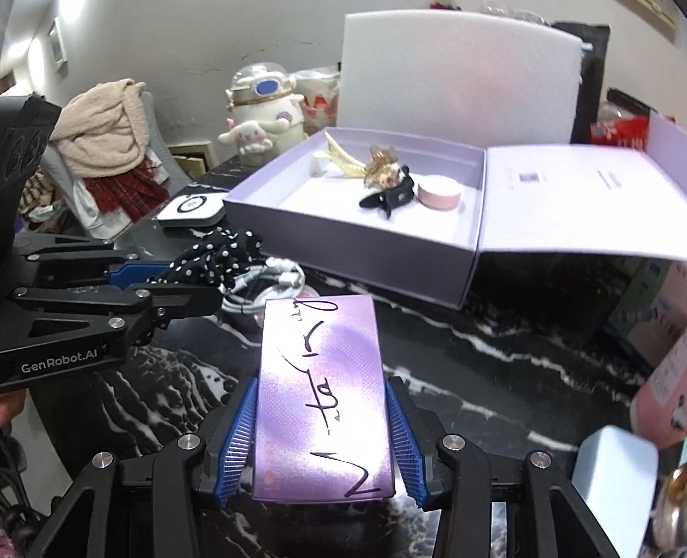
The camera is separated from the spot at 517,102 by 11.1 inches.
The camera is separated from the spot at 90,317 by 3.4 inches.
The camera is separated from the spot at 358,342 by 4.8 inches.
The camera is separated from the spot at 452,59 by 11.9 inches.
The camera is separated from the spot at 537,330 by 8.1 inches.
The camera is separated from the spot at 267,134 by 13.3 inches.
